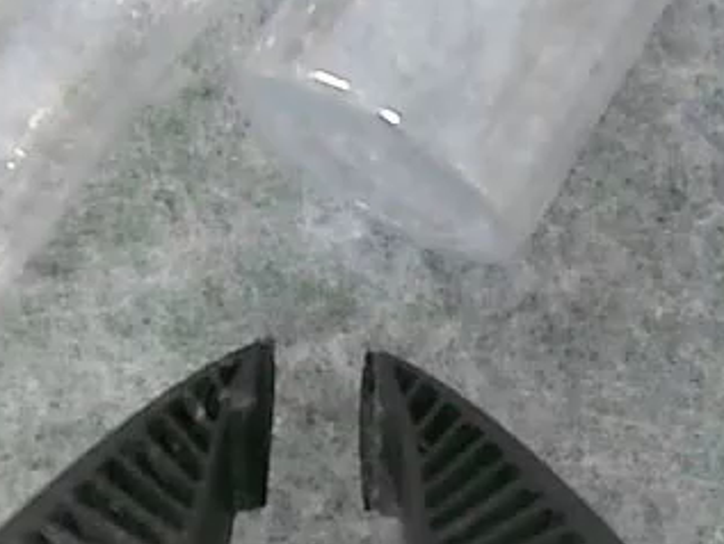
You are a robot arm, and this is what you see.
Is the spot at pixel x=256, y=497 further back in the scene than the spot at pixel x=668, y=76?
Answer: no
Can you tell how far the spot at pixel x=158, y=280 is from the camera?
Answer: Maybe 5.5 inches.
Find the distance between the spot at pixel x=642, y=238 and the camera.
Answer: Approximately 6.0 inches.
